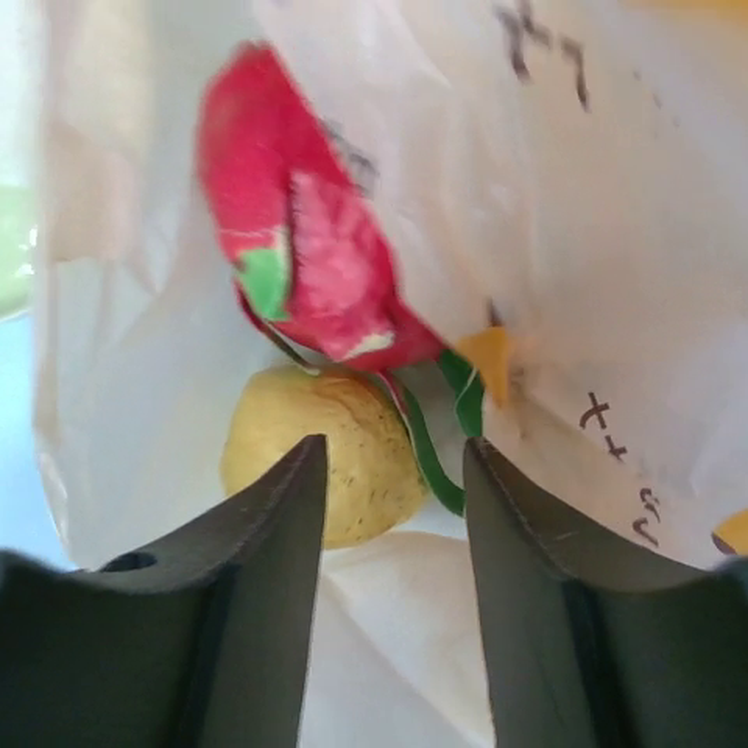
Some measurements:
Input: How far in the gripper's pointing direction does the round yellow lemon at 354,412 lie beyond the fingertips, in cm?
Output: Approximately 5.2 centimetres.
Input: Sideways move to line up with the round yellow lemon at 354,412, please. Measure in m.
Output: 0.016 metres to the left.
